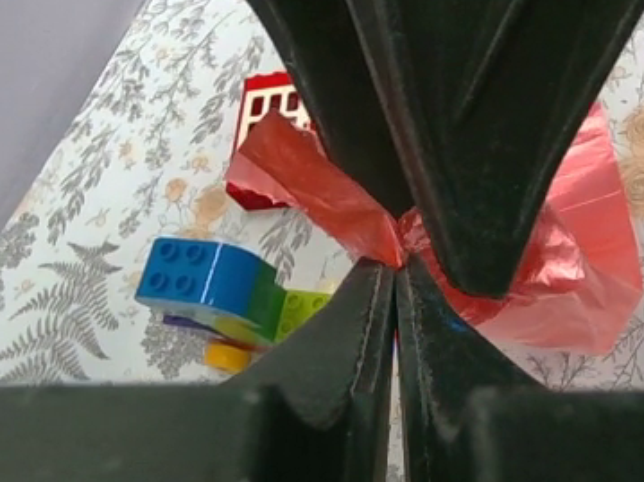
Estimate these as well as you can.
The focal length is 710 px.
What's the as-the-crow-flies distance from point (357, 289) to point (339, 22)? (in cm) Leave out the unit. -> 7.1
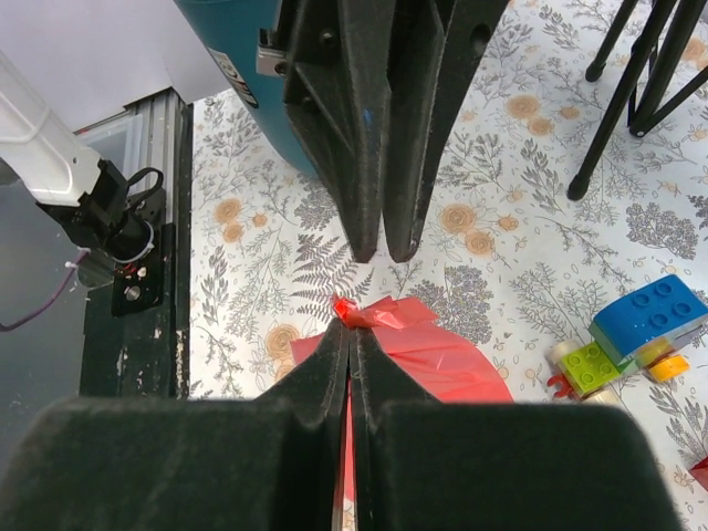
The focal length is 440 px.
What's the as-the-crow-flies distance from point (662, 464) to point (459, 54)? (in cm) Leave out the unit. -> 36.6
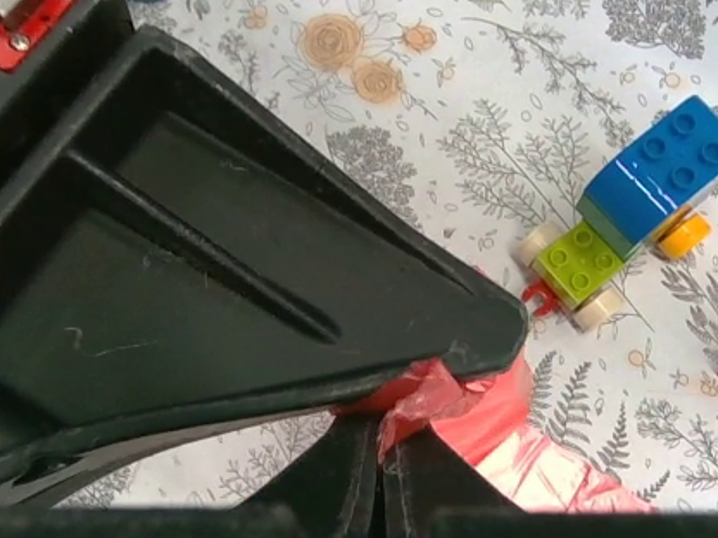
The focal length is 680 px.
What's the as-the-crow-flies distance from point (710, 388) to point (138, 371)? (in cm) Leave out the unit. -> 34.5
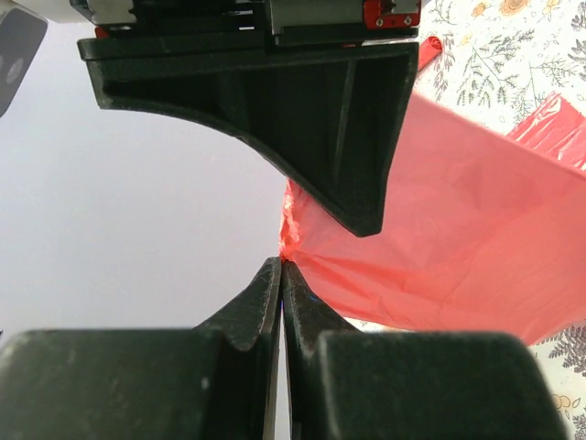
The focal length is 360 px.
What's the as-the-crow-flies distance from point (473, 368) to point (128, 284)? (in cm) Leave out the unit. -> 57.0
